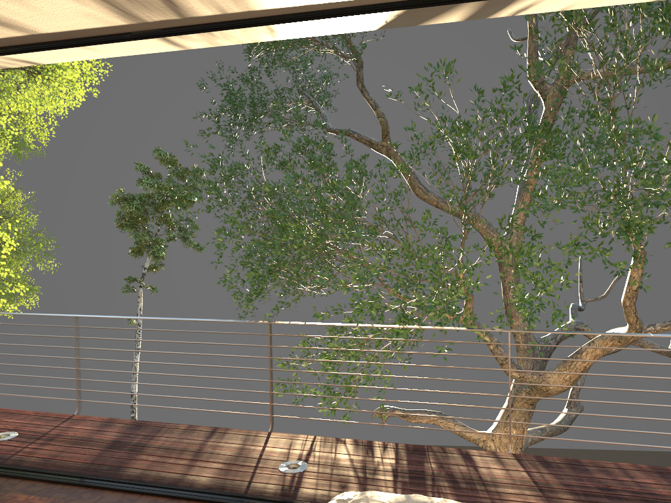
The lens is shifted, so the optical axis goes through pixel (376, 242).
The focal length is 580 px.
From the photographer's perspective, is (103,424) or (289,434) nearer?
(289,434)

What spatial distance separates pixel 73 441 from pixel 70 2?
9.53 ft

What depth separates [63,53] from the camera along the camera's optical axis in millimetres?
3683

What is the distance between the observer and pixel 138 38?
10.3 ft

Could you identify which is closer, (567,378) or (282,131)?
(282,131)

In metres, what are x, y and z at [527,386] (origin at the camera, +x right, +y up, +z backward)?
(2.84, -2.69, -10.84)

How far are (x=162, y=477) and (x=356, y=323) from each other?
349cm

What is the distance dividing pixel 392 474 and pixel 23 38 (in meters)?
3.13

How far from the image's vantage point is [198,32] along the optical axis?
3.06 metres

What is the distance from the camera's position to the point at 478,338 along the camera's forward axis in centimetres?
655

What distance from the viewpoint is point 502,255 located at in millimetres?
6608

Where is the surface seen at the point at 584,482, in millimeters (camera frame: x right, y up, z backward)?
(1152, -1324, -3200)

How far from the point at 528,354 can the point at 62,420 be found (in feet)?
29.0

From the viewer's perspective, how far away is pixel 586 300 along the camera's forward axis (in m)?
14.1

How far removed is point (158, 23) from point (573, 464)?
132 inches

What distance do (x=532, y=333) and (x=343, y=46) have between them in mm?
6551

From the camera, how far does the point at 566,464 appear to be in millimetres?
3437

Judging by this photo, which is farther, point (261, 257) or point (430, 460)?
point (261, 257)

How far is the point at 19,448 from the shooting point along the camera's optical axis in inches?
150

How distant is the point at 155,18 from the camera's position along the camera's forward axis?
2.76 meters

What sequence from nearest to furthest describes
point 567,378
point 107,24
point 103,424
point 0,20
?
point 0,20
point 107,24
point 103,424
point 567,378

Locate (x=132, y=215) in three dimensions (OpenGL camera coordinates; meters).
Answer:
(-9.54, 1.09, -22.71)

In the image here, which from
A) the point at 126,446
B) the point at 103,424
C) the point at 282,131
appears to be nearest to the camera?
the point at 126,446
